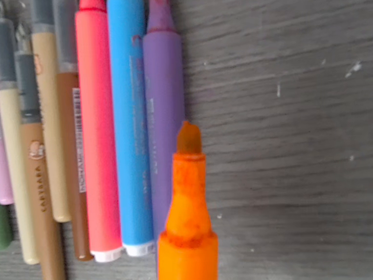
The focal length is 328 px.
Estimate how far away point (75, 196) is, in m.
0.148
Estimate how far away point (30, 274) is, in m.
0.173
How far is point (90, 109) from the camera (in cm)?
13.5
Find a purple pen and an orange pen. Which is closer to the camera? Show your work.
Purple pen: at (164, 83), depth ≈ 12.6 cm
Orange pen: at (188, 271), depth ≈ 7.5 cm
Compare the depths: 7.5 < 12.6
Closer to the camera: orange pen
